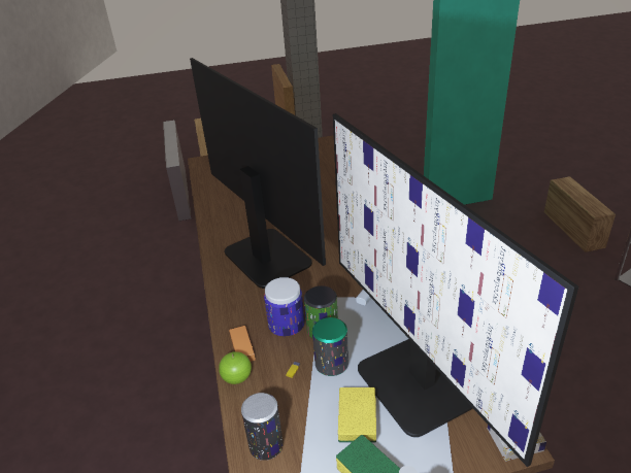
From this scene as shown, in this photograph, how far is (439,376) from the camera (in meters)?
1.230

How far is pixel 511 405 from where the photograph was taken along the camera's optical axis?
2.994ft

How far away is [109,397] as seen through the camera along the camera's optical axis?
2.257 m

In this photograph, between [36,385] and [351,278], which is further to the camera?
[36,385]

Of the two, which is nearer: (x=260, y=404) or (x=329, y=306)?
(x=260, y=404)

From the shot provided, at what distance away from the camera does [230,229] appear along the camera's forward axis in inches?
68.49

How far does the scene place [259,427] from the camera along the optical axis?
1.047 meters

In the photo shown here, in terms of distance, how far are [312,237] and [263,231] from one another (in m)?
0.237

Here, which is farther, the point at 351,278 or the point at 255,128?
the point at 351,278

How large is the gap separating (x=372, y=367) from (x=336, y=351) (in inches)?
3.99

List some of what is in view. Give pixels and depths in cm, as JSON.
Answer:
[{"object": "monitor", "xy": [266, 174], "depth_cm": 140.2}, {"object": "sponge", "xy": [367, 469], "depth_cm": 103.4}]

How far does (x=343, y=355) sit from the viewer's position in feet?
4.054

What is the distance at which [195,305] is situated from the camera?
8.694 ft

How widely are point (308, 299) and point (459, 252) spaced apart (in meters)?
0.474

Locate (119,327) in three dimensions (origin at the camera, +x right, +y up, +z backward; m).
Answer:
(-0.853, -0.394, -2.567)

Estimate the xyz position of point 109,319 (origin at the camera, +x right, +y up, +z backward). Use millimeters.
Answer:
(-907, -369, -2608)

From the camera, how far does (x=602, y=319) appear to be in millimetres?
2421

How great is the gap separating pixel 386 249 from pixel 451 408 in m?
0.346
